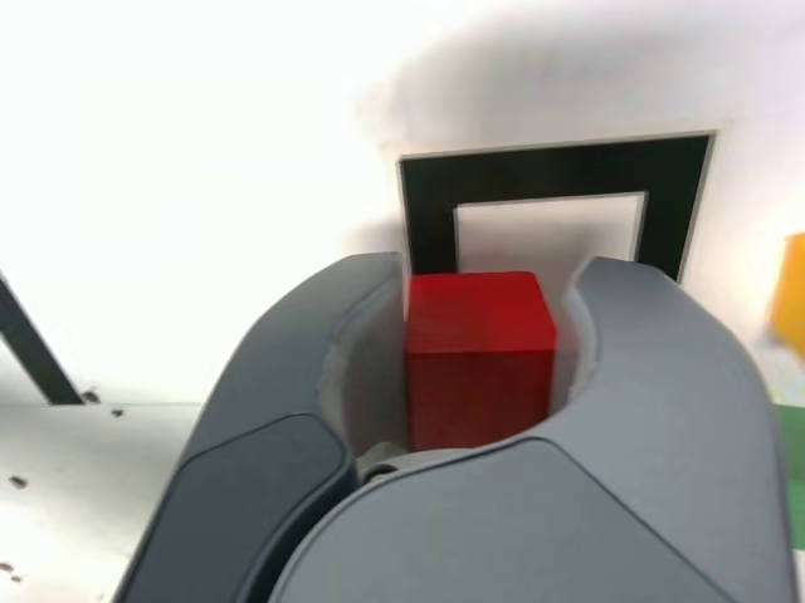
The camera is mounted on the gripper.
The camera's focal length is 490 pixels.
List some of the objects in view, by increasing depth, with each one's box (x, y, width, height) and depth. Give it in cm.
- yellow block: [771, 234, 34, 124], 17.4 cm
- green block: [775, 406, 30, 75], 19.7 cm

